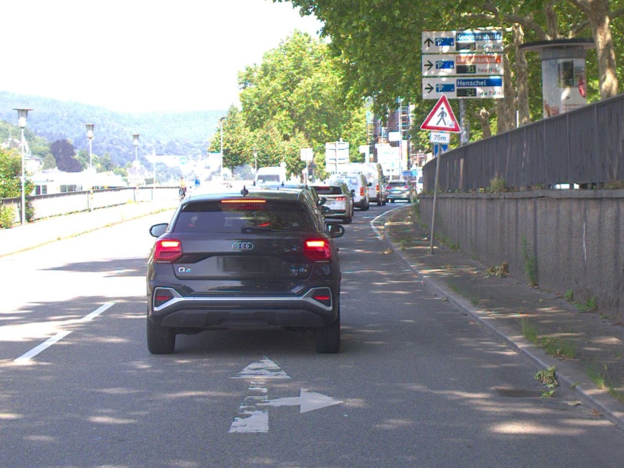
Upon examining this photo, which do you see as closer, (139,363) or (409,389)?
(409,389)

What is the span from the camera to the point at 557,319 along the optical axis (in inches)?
708

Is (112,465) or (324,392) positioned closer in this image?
(112,465)

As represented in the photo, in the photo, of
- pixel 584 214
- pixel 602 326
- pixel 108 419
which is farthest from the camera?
pixel 584 214

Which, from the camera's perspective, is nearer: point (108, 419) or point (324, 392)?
point (108, 419)

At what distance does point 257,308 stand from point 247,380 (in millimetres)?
1740

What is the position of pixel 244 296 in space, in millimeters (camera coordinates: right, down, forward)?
(-593, 542, 14865)

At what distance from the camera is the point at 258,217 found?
49.6 feet

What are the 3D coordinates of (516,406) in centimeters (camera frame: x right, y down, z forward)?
(141, 118, 1176)

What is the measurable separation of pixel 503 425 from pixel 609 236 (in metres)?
8.07

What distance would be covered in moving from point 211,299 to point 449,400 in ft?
11.2

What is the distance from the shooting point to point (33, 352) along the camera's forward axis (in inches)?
615

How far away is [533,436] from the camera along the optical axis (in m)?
10.4

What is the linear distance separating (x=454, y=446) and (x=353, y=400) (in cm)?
215

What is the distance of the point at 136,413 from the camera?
11.5 metres

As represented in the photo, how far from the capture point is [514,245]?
27472 mm

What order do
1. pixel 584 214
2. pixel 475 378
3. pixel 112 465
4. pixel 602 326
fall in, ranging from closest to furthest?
pixel 112 465
pixel 475 378
pixel 602 326
pixel 584 214

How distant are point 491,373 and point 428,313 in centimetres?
612

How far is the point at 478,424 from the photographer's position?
35.8 feet

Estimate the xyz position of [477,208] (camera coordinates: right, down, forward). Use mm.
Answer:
(3341, -516, 34409)

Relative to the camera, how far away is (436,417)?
11.2m

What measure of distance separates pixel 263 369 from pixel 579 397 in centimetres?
288

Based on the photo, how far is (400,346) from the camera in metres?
16.3
